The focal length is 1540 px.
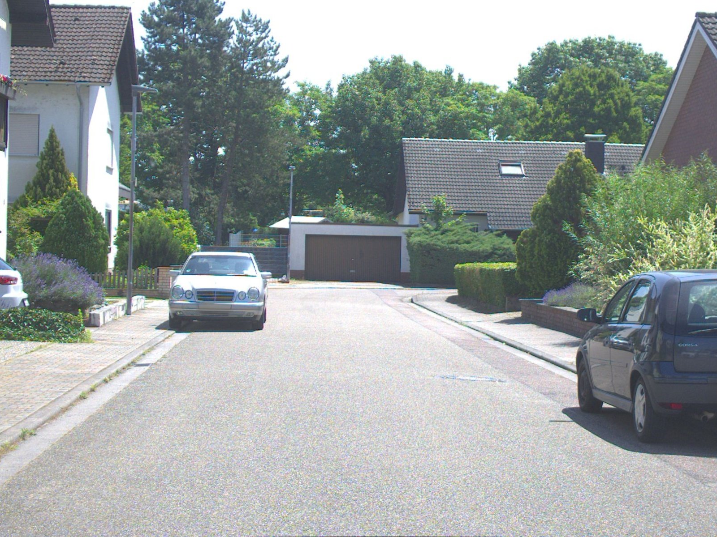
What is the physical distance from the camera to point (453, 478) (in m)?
9.95

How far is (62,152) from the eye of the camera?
1828 inches

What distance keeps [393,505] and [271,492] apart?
90cm

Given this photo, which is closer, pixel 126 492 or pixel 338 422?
pixel 126 492

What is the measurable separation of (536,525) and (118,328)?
18.3 meters

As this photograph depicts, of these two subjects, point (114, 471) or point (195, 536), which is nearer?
point (195, 536)

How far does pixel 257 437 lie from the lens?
39.3 feet

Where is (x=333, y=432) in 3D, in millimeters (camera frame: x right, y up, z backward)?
(-199, -1316, -12376)

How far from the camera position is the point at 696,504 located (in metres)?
9.37

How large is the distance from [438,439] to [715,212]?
14315 millimetres

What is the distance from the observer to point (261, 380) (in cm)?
1689

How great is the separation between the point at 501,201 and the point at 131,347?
49783 mm

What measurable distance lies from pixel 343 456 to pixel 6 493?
8.45ft

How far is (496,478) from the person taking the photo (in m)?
9.99

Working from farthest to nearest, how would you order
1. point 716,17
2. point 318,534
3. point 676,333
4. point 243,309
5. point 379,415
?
1. point 716,17
2. point 243,309
3. point 379,415
4. point 676,333
5. point 318,534

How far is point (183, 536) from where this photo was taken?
7874 mm

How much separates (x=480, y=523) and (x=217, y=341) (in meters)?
15.1

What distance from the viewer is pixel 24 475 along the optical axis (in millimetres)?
10059

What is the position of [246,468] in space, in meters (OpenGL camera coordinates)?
(-0.75, -1.33, -10.30)

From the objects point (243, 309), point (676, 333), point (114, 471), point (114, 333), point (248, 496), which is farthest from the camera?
point (243, 309)

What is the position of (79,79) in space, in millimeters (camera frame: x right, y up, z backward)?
(-8531, 5735, -46884)

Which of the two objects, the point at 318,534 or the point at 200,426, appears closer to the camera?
the point at 318,534

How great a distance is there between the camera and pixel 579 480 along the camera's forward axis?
10.0m
